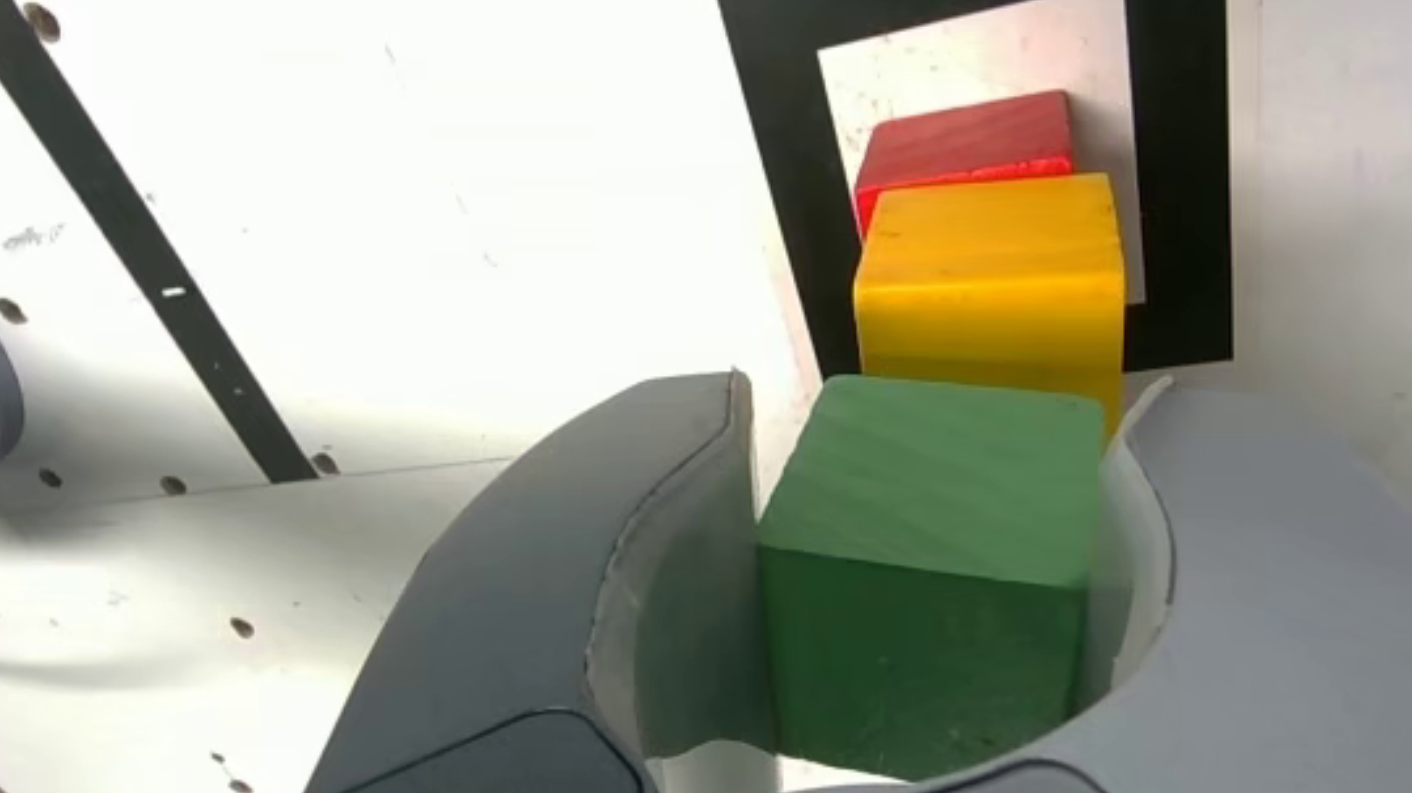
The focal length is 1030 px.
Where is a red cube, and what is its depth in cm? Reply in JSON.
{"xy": [970, 129], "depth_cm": 20.3}
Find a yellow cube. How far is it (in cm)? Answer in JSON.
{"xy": [994, 283], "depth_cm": 15.5}
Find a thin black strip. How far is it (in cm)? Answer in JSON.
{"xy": [134, 244], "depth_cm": 28.3}
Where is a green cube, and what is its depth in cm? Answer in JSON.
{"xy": [933, 558], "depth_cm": 11.4}
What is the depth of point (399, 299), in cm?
27.6
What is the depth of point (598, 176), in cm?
24.2
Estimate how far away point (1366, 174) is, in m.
0.21
